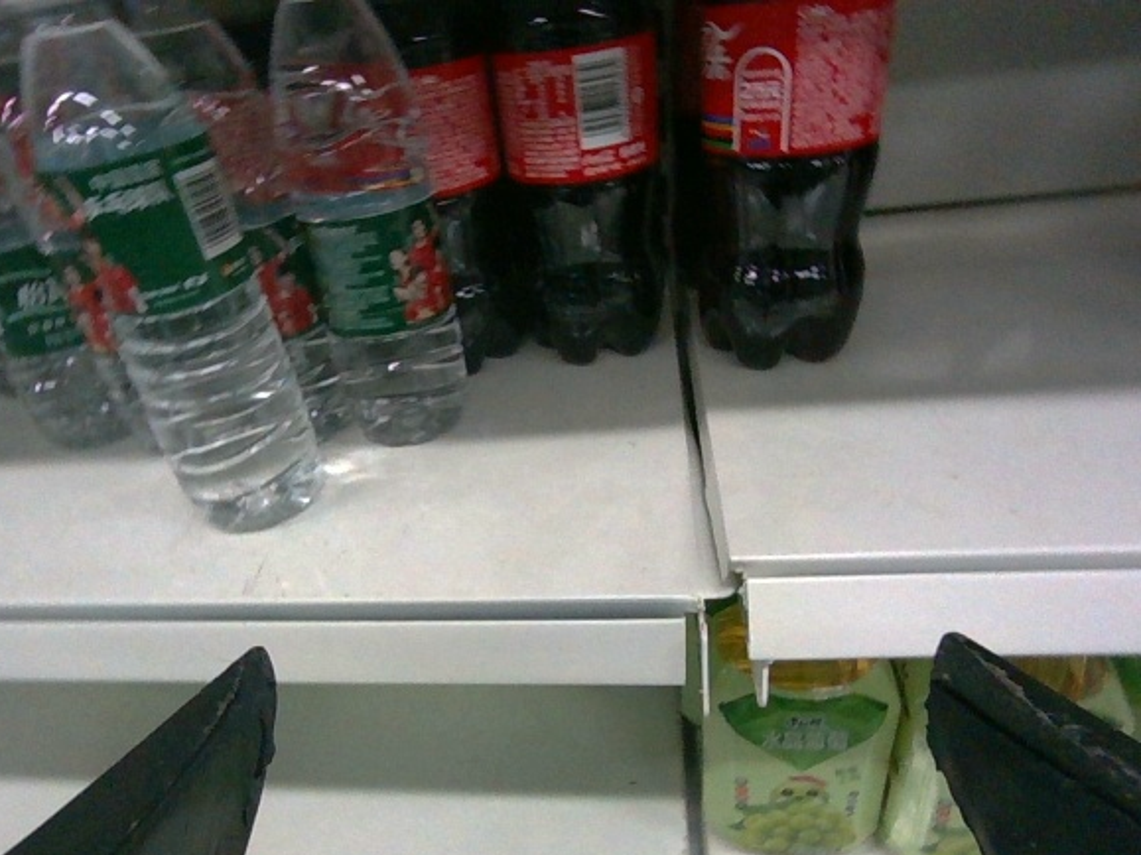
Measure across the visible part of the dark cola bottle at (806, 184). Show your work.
Physical span ≈ 7.4 cm
Opposite edges: (702, 184), (870, 184)
Span in pixels = 870 − 702 = 168 px
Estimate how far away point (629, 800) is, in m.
0.501
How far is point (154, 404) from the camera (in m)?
0.316
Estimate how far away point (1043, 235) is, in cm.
48.6
